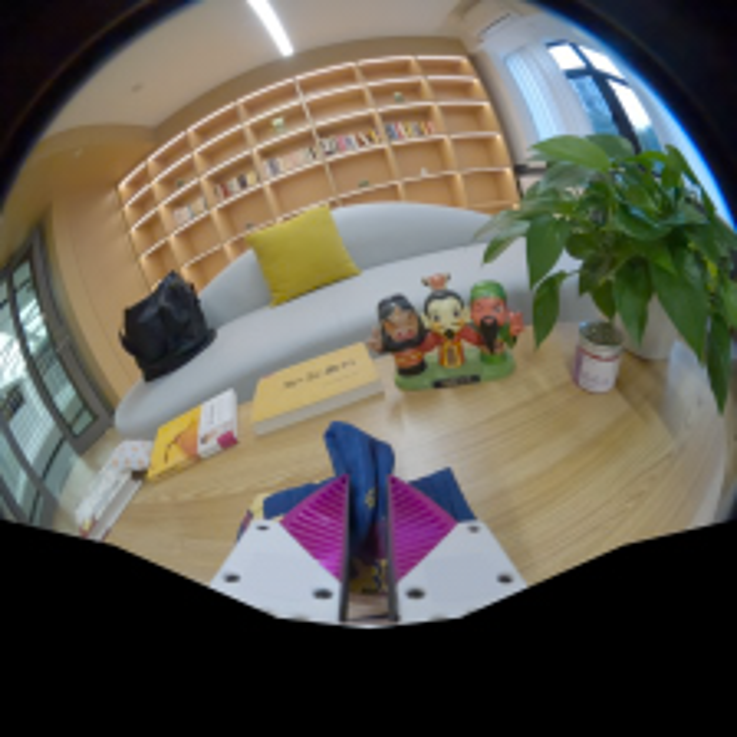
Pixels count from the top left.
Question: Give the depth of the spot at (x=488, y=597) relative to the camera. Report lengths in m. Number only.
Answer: 0.055

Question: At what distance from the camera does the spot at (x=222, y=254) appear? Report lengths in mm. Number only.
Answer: 2458

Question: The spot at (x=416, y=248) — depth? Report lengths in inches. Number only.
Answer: 49.1

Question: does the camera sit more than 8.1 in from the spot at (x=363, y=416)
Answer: Yes.

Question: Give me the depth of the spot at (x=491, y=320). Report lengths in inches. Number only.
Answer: 13.3

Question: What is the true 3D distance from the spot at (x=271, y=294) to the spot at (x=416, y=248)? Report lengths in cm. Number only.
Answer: 69.1

